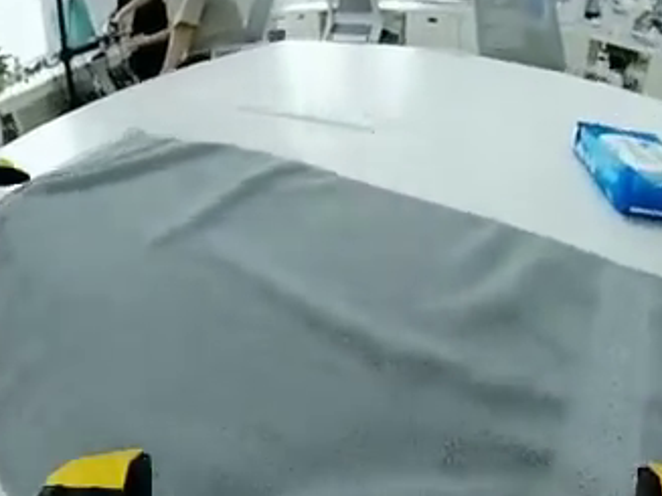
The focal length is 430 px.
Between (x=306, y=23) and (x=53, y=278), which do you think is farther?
(x=306, y=23)

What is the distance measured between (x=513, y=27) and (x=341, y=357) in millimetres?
1663

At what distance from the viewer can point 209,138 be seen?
1.659 ft

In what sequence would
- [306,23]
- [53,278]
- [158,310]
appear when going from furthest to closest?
[306,23] > [53,278] > [158,310]

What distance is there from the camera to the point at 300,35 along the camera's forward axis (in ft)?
9.96

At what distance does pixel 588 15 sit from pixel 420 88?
2.82 metres

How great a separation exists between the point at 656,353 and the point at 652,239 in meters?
0.13

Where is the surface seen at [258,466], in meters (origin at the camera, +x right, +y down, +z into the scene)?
(-0.033, 0.092, 0.163)

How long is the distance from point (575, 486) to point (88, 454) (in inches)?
8.77

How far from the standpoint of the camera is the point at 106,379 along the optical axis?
205mm

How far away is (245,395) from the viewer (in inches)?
7.66

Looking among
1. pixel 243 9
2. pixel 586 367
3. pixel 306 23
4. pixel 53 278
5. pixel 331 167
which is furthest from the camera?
pixel 306 23

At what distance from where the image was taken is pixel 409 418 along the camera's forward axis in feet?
0.58

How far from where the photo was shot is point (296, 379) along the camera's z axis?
0.20 meters

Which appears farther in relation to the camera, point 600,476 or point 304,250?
point 304,250

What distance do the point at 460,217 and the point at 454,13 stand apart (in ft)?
8.63

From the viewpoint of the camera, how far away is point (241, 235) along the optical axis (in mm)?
312

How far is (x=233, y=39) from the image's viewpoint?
199.1cm

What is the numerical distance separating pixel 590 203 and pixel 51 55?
10.576ft

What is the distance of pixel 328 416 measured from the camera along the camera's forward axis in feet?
0.60

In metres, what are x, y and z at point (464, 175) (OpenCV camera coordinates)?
(0.121, -0.068, 0.374)

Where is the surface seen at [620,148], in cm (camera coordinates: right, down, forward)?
(28.6, -10.4, 34.9)
